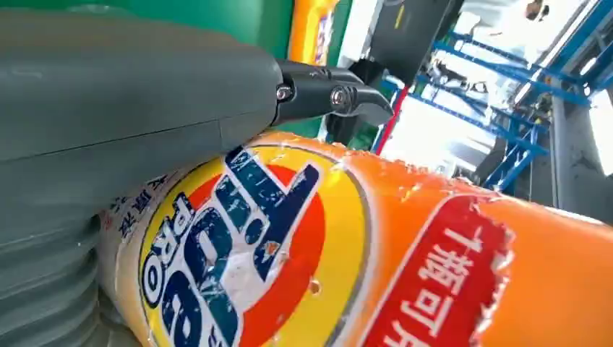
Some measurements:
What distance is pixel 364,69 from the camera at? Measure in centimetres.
The camera is separated from pixel 364,69 by 96.4 centimetres.

